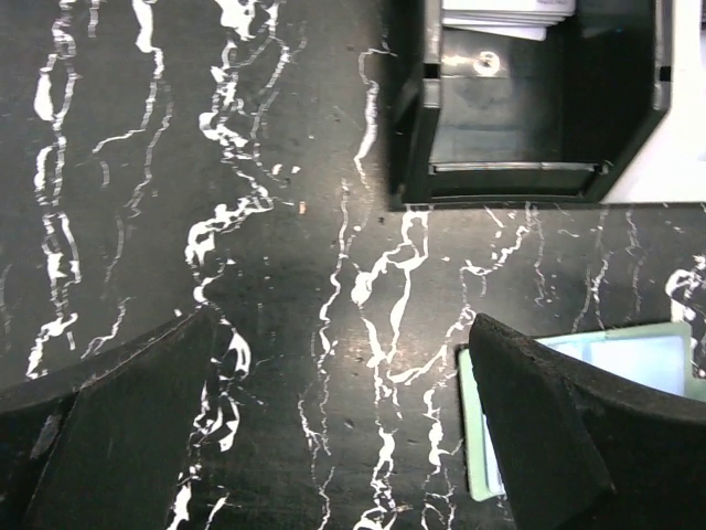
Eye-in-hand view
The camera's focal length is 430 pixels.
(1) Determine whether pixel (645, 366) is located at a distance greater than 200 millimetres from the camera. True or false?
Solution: true
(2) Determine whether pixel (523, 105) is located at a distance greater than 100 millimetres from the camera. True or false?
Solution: true
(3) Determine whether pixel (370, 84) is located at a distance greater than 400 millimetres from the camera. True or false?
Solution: false
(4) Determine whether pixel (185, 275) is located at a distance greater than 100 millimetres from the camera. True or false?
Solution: true
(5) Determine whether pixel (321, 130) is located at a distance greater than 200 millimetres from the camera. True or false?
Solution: true
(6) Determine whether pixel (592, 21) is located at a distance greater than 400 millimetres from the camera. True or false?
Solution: false
